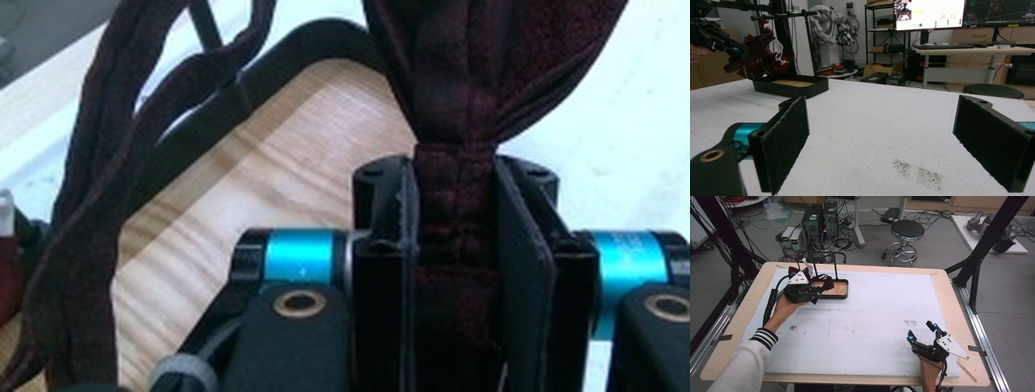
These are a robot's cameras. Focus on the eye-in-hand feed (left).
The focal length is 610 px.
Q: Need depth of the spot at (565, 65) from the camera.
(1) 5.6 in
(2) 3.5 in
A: 2
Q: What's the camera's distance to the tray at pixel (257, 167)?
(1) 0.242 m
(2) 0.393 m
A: 1
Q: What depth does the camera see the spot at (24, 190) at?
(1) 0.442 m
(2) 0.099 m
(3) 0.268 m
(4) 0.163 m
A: 3
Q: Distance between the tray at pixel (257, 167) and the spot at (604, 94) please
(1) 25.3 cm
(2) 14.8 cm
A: 2
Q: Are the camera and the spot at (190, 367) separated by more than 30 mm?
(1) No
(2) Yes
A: 2
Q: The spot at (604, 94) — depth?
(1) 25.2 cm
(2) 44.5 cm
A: 1
